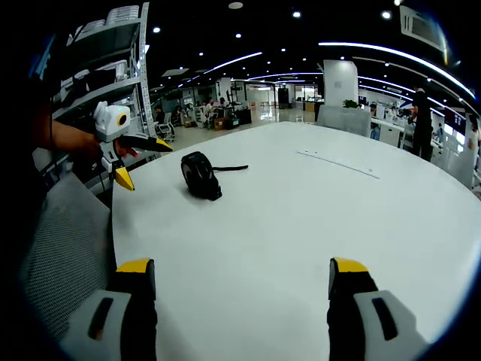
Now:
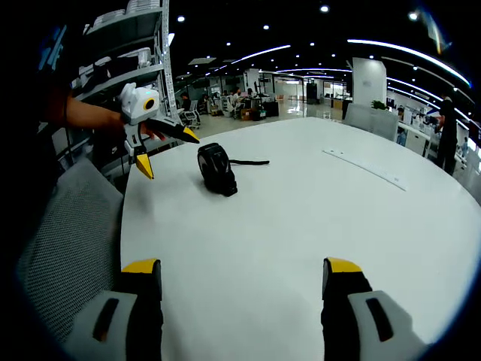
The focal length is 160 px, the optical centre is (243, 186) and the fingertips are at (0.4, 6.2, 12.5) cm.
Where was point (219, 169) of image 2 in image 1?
[203, 175]
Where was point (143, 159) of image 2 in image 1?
[123, 172]
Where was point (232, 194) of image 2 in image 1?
[217, 199]
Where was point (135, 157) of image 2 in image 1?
[114, 172]
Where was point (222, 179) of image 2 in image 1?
[207, 185]
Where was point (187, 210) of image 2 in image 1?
[173, 219]
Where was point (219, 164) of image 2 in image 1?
[203, 170]
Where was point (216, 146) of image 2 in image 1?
[199, 154]
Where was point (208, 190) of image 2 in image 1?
[193, 197]
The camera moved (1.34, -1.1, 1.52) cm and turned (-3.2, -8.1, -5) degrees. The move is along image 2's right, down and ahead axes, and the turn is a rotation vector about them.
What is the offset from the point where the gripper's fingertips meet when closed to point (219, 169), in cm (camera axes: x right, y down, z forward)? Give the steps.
Same point in image 1: (203, 175)
Lens distortion: small
Without the rotation = (203, 175) rotated by (3.2, 8.1, 5) degrees = (228, 164)
Disparity in x = 228 − 219 = 9 px, too small to triangulate
Estimated depth ≈ 29.0 cm
Right of the camera ≈ -4.5 cm
Down from the camera ≈ -3.2 cm
From the fingertips = (right, down, depth) − fingertips = (-4.5, -3.2, 29.0) − (0.4, 6.2, 12.5) = (-4.9, -9.4, 16.5) cm
Would the fingertips close on that exact spot? no
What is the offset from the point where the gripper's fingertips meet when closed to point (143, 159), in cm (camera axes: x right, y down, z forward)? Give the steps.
Same point in image 1: (123, 172)
Lens distortion: too large to triangulate
Estimated depth ≈ 24.7 cm
Right of the camera ≈ -18.1 cm
Down from the camera ≈ -5.1 cm
From the fingertips = (right, down, depth) − fingertips = (-18.1, -5.1, 24.7) − (0.4, 6.2, 12.5) = (-18.5, -11.3, 12.2) cm
Would the fingertips close on that exact spot? no
